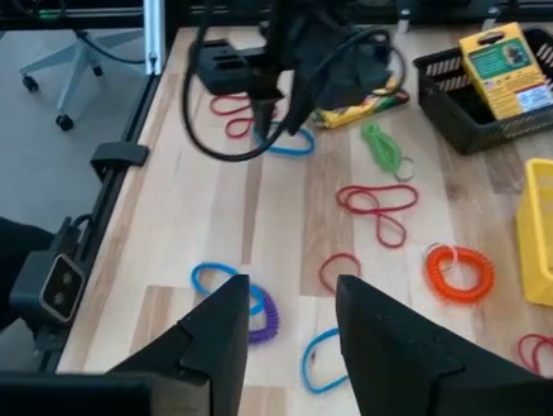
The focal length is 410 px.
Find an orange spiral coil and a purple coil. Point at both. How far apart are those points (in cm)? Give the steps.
Orange spiral coil: pixel (465, 256), depth ≈ 34.5 cm
Purple coil: pixel (260, 334), depth ≈ 32.0 cm
Gap across the image ≈ 18.3 cm
Depth gap = 34.5 − 32.0 = 2.5 cm
Distance = √(gap across the image² + depth gap²) = √(18.3² + 2.5²) = 18.5 cm
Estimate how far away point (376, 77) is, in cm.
29.9
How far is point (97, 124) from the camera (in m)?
1.776
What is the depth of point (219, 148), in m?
0.444
